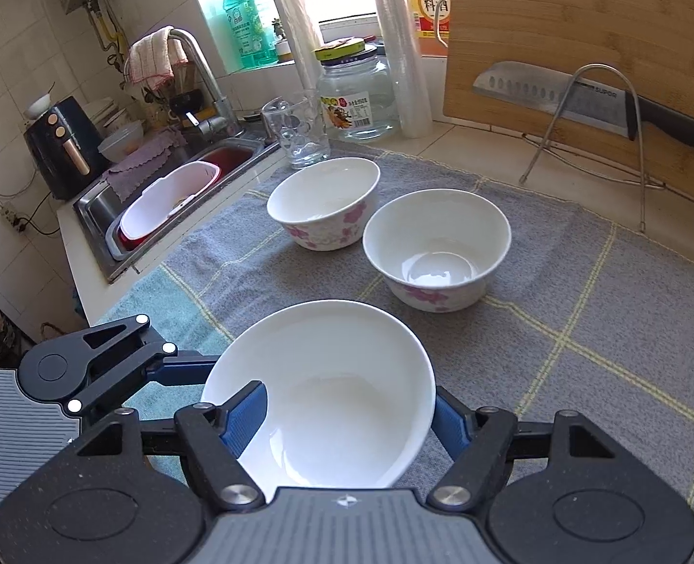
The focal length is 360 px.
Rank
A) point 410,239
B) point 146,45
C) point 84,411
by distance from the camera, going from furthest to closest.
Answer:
point 146,45 > point 410,239 > point 84,411

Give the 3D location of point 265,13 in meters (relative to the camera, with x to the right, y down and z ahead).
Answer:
(-0.177, -0.599, 0.622)

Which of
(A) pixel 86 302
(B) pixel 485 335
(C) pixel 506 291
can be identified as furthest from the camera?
(A) pixel 86 302

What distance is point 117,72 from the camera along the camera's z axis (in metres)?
1.126

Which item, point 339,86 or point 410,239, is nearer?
point 410,239

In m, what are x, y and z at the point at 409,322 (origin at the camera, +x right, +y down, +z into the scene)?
(0.048, 0.030, 0.270)

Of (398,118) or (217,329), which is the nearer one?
(217,329)

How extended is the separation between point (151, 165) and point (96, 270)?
58.6 centimetres

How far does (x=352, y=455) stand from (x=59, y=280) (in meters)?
1.999

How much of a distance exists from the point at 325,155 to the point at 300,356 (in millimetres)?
382

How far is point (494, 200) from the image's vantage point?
13.52 inches

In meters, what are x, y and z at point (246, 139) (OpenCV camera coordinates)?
(-0.195, -0.281, 0.653)

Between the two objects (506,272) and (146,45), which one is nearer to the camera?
(506,272)

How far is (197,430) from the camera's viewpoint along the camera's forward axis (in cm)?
7.7

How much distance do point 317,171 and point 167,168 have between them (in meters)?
0.779

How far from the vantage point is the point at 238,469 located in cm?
6.1

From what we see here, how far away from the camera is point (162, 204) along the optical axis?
650 millimetres

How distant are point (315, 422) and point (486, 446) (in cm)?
10.1

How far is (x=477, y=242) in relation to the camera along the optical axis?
278 millimetres

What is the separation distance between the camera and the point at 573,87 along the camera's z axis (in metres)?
0.264

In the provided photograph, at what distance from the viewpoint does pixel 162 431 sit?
0.268 feet

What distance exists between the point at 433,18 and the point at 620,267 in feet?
1.277

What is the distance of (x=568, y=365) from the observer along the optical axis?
21.1 cm
